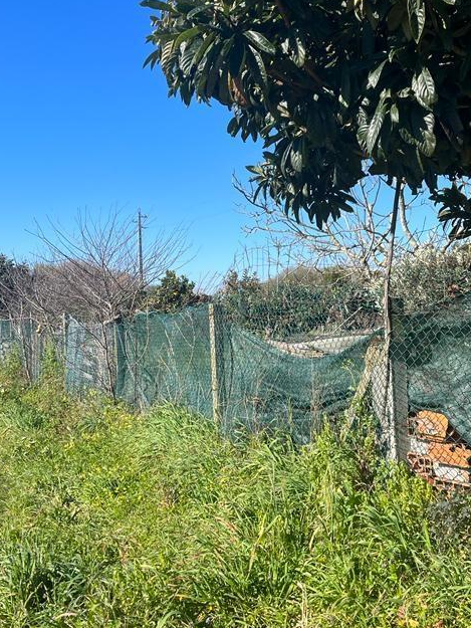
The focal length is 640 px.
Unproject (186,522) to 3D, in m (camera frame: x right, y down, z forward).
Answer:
(-0.34, 1.44, 4.42)

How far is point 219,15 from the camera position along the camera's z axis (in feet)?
12.0

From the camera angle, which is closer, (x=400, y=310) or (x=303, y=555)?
(x=303, y=555)

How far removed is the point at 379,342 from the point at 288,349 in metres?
1.21

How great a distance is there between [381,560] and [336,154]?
2.44 m

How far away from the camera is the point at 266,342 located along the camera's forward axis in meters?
5.75

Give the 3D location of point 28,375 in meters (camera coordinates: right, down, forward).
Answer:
(-4.48, 1.33, 13.99)

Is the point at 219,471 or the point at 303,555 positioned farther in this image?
the point at 219,471

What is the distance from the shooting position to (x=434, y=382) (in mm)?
4190

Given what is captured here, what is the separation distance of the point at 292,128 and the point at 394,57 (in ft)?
4.13

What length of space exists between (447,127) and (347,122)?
0.70 m

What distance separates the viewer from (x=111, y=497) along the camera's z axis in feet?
17.3

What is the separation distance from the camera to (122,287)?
33.1 feet

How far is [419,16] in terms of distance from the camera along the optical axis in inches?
113

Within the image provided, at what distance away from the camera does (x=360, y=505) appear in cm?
388

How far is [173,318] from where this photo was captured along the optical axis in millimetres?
7533

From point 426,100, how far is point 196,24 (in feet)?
4.55

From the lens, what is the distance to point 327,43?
397 cm

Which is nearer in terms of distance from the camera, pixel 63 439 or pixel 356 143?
pixel 356 143

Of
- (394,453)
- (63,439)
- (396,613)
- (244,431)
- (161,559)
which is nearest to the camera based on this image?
(396,613)

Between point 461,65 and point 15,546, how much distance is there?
12.3 feet

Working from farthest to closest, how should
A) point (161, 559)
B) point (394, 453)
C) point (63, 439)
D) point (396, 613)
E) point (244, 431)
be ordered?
point (63, 439) → point (244, 431) → point (394, 453) → point (161, 559) → point (396, 613)

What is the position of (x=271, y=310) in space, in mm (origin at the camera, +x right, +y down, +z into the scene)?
(329, -25, 5833)
